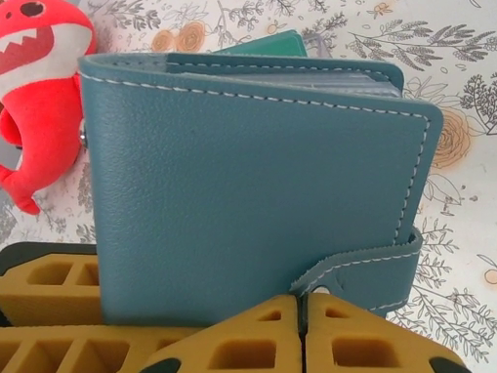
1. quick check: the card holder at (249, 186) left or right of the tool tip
left
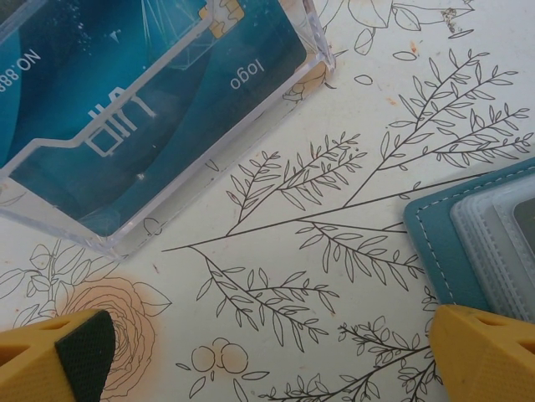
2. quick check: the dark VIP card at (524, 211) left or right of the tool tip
right
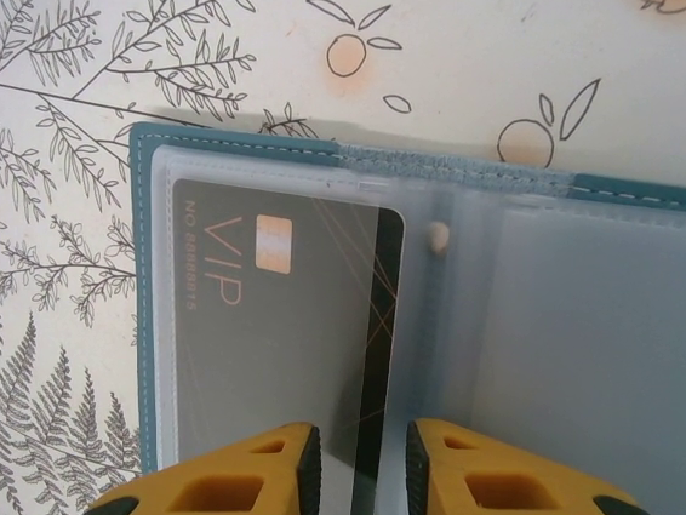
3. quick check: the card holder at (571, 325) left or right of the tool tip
right
